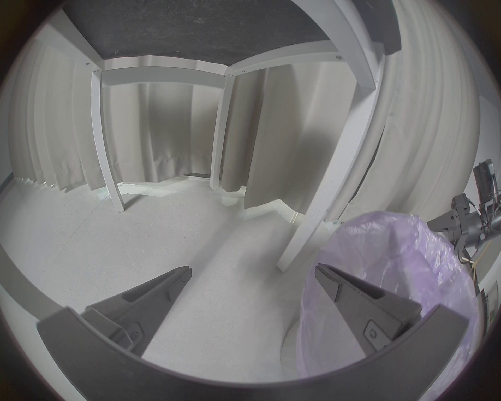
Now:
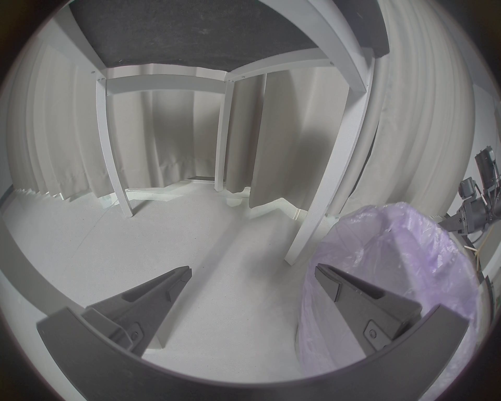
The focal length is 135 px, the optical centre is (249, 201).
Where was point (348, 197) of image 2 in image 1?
[348, 203]
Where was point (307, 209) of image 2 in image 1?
[304, 213]
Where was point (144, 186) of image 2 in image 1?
[139, 180]
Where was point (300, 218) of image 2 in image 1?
[297, 222]
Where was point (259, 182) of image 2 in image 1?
[255, 182]
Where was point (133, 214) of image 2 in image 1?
[124, 209]
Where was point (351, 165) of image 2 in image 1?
[352, 169]
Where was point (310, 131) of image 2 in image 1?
[311, 132]
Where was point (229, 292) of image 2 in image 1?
[217, 296]
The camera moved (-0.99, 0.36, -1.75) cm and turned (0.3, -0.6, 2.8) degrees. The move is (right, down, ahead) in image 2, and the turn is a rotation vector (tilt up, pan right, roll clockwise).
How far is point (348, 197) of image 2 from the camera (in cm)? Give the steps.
Match in image 1: (348, 203)
Lens distortion: too large to triangulate
Depth by eye: about 40.4 cm
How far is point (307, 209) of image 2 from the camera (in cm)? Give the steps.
Match in image 1: (304, 213)
Lens distortion: small
Corrected for the turn = (304, 213) rotated by (-0.3, 0.6, -2.8) degrees = (306, 211)
Shift in y = 211 - 209 = 2 px, too small to triangulate
Depth by eye: about 45.8 cm
